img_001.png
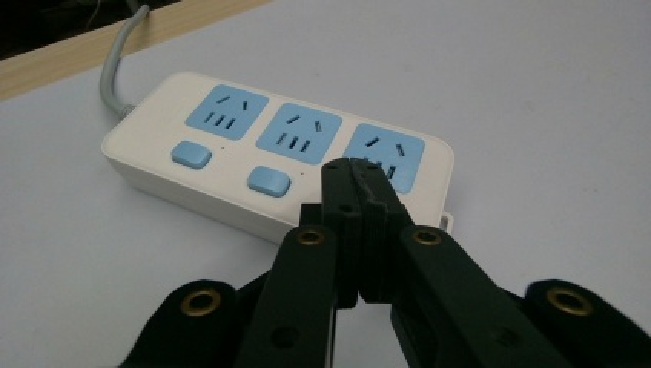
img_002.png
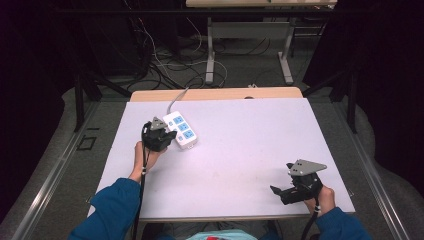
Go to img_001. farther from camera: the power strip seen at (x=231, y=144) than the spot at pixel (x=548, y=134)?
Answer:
No.
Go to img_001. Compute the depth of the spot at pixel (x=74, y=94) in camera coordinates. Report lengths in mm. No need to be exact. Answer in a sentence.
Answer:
The camera depth at the spot at pixel (x=74, y=94) is 230 millimetres.
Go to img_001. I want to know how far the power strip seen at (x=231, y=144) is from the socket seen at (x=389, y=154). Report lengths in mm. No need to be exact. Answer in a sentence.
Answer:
Between the power strip seen at (x=231, y=144) and the socket seen at (x=389, y=154), the distance is 76 millimetres.
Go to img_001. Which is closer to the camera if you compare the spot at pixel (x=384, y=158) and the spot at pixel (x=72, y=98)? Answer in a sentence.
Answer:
For the spot at pixel (x=384, y=158) versus the spot at pixel (x=72, y=98), closer to the camera is the spot at pixel (x=384, y=158).
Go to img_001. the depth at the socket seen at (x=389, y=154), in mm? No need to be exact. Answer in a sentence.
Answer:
Relative to the camera, the socket seen at (x=389, y=154) sits at a depth of 155 millimetres.
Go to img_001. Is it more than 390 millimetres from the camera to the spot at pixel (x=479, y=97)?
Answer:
No.
